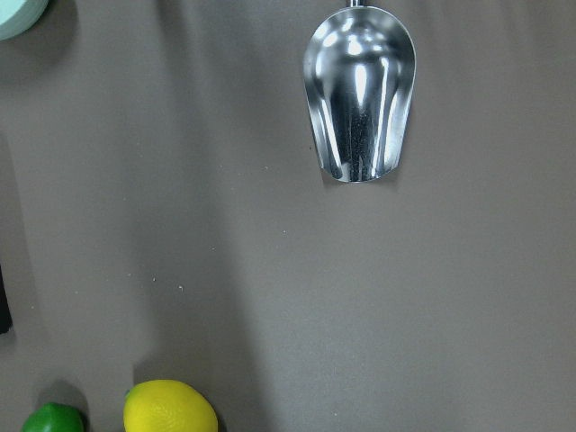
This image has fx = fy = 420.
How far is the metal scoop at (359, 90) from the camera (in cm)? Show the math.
True size: about 9.2 cm
Opposite edges: (306, 90), (411, 90)
Apparent size = 411 - 306 = 105 px
Depth = focal length * true size / apparent size = 420 * 9.2 / 105 = 36.8 cm
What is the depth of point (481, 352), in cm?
39.6
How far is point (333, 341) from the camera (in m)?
0.399
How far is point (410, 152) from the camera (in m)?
0.394
